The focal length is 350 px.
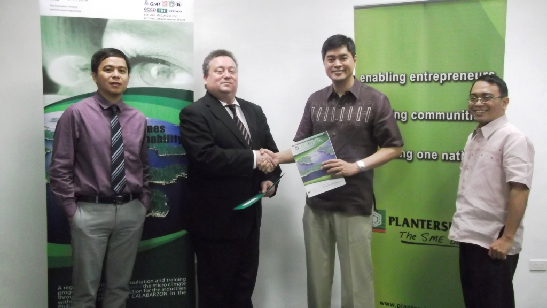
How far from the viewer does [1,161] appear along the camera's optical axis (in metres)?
2.61

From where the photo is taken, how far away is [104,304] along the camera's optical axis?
213cm

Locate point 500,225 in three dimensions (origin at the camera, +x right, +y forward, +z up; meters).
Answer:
(1.18, 1.80, -0.37)

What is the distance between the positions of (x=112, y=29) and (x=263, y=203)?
1.70 meters

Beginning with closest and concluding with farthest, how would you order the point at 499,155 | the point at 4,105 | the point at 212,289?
1. the point at 499,155
2. the point at 212,289
3. the point at 4,105

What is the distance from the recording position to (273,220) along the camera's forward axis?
9.56 ft

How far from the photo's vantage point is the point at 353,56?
82.8 inches

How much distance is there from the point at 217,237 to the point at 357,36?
1673mm

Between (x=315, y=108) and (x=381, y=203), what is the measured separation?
861 mm

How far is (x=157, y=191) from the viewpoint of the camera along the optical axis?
2.33 meters

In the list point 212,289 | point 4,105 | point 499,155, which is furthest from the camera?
point 4,105

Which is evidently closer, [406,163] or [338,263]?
[406,163]

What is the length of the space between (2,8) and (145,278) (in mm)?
2229

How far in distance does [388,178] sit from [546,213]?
4.19 feet

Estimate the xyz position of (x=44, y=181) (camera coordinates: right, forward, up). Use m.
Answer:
(-1.76, 2.65, -0.21)

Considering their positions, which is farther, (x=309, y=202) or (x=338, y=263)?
(x=338, y=263)

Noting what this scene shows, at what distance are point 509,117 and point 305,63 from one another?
1570 millimetres

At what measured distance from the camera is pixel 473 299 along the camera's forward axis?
1938 mm

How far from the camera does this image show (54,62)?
218cm

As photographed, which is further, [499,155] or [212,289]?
[212,289]

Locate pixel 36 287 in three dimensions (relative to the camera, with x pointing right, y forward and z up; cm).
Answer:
(-185, 270, -104)

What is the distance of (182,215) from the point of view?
2.39 metres

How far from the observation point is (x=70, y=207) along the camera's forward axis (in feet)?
6.28
